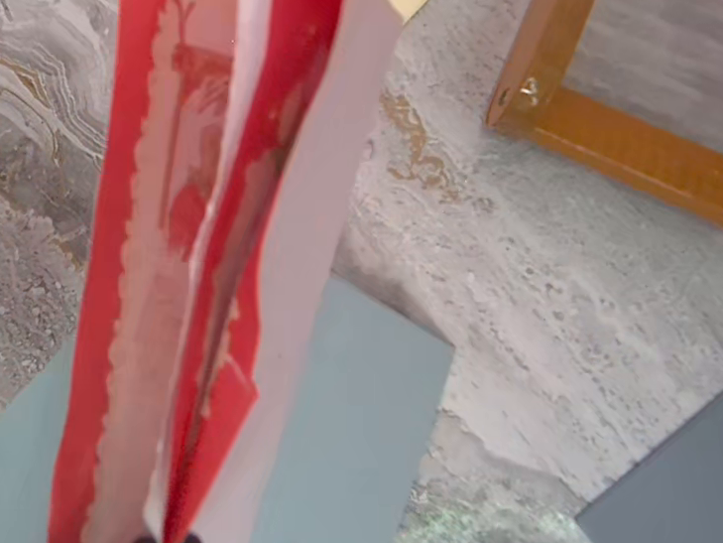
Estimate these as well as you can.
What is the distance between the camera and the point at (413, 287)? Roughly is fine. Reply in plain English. Its depth is about 275 millimeters.
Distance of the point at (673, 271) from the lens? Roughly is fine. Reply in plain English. Looks like 290 millimeters.
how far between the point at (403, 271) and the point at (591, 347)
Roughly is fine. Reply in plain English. About 70 millimeters apart.
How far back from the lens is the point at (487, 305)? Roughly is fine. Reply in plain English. The depth is 279 millimeters.
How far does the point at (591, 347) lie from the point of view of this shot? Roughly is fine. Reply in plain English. Close to 284 millimeters.
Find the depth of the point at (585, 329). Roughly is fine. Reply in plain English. 284 millimeters.
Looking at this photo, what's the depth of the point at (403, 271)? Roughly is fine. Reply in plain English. I'd say 275 millimeters.
